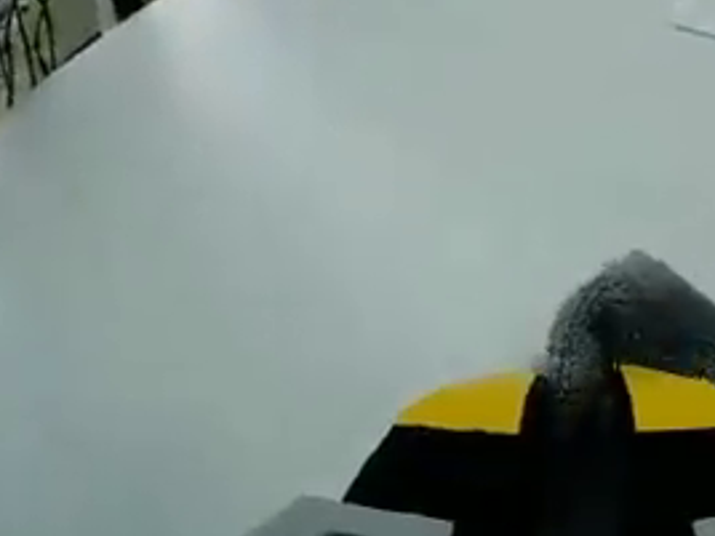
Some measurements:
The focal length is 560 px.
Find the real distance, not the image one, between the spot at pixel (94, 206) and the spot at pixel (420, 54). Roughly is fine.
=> 21 centimetres
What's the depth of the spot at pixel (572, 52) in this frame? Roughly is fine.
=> 25 centimetres
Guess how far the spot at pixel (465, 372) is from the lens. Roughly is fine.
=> 18 centimetres
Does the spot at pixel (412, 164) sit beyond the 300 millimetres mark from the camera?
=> nope
